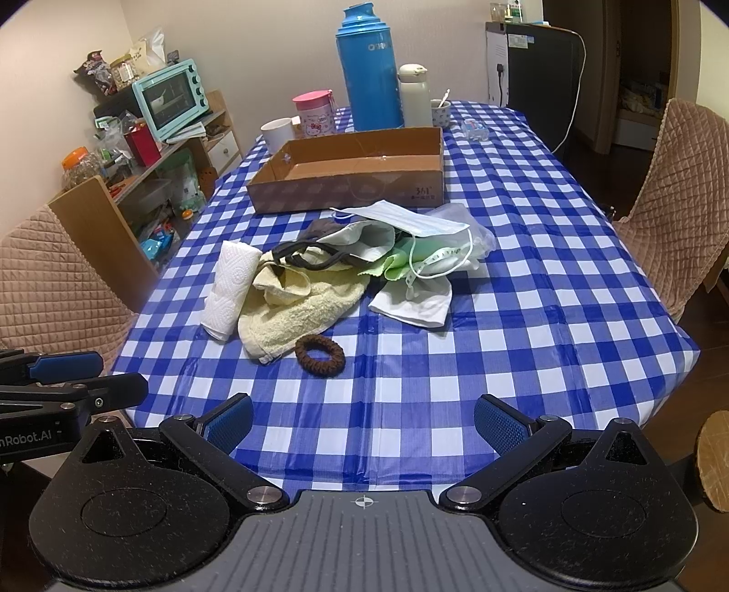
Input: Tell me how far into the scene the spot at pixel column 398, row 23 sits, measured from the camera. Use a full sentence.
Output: The spot at pixel column 398, row 23 appears at a camera distance of 1013 mm.
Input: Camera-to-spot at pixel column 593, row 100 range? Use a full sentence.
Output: The z-distance from the camera to the spot at pixel column 593, row 100 is 1952 mm.
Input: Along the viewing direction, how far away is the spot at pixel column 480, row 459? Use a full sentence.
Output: By my estimate, the spot at pixel column 480, row 459 is 268 mm from the camera.
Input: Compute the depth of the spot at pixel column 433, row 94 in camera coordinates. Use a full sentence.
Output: The spot at pixel column 433, row 94 is at a depth of 1254 mm.
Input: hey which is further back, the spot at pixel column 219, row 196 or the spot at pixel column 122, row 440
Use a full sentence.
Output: Of the two, the spot at pixel column 219, row 196 and the spot at pixel column 122, row 440, the farther is the spot at pixel column 219, row 196.
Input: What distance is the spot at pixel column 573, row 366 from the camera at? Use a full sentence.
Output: The spot at pixel column 573, row 366 lies at roughly 306 mm from the camera.
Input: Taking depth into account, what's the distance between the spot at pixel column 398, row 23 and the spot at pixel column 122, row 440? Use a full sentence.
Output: The estimated distance from the spot at pixel column 122, row 440 to the spot at pixel column 398, row 23 is 1565 mm.
